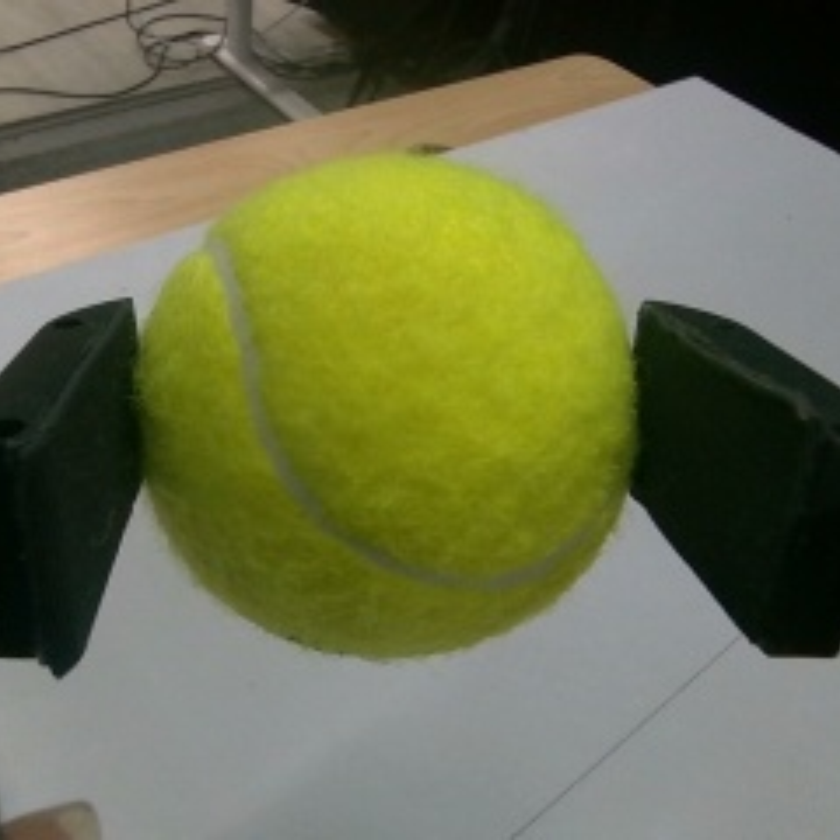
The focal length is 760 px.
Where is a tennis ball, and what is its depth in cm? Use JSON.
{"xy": [383, 369], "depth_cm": 8.8}
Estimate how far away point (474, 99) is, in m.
0.563
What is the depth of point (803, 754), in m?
0.237
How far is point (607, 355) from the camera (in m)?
0.100
